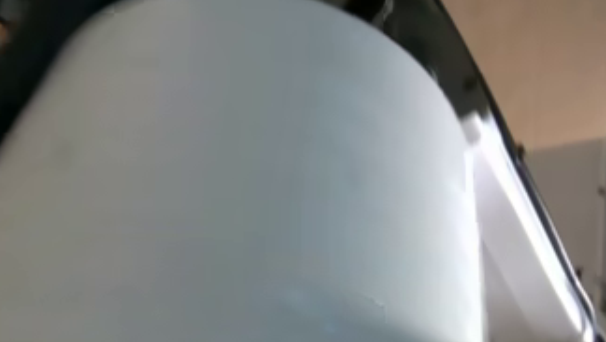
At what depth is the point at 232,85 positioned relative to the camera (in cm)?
8.3

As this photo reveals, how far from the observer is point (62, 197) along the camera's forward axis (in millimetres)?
69

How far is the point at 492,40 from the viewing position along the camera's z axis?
0.885 m

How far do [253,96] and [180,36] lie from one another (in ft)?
0.052

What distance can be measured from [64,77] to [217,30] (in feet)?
0.078

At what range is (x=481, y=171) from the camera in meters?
0.260

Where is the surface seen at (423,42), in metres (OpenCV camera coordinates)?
(0.041, -0.045, 0.219)

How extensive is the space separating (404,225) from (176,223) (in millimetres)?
32

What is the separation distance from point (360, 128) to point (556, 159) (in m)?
3.757

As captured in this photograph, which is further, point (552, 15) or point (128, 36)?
point (552, 15)

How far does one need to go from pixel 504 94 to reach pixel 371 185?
0.883 m

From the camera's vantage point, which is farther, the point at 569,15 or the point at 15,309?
the point at 569,15

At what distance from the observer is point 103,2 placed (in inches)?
3.93

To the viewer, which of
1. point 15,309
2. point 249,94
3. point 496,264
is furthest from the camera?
point 496,264

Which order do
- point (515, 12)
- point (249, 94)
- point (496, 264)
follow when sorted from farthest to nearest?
point (515, 12), point (496, 264), point (249, 94)

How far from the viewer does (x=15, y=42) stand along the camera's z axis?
0.087 metres

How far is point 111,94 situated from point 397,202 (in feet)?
0.137

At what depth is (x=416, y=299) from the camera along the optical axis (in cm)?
7.7

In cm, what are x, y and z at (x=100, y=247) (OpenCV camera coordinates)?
(-2.2, 0.8, 6.3)

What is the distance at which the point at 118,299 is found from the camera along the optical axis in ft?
0.196

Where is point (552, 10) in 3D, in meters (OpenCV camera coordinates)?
(0.329, -0.216, 0.873)

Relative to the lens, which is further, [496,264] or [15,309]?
[496,264]

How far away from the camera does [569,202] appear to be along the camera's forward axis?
12.106ft
